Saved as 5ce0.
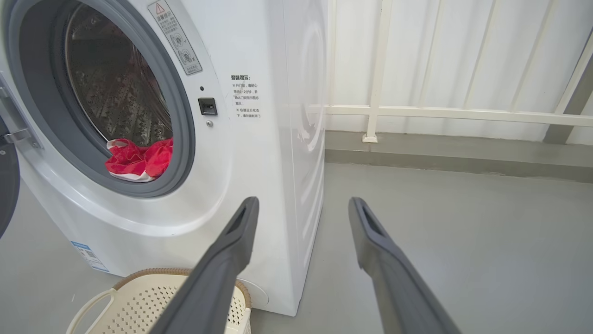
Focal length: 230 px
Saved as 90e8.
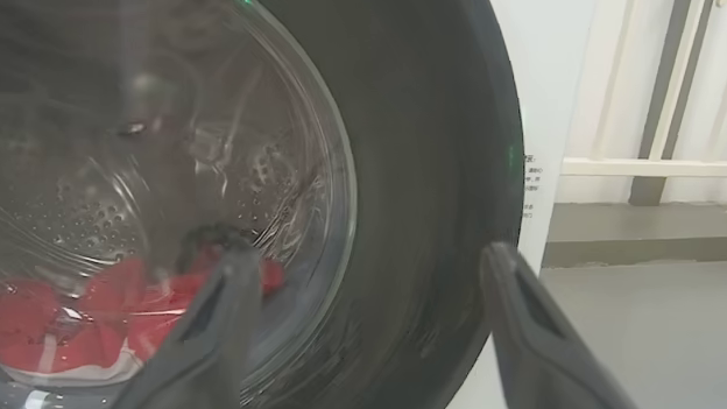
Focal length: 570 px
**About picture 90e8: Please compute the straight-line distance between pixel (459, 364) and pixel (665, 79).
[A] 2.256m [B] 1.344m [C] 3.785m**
B

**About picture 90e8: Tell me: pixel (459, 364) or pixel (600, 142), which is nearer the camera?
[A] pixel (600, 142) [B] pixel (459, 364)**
B

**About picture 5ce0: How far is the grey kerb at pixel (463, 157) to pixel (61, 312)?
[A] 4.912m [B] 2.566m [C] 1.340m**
C

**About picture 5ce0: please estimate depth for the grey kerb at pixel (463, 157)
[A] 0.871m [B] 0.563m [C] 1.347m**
A

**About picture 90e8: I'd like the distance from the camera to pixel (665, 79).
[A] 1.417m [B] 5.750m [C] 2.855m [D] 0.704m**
A

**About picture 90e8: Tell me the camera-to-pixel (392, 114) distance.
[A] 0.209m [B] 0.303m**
B

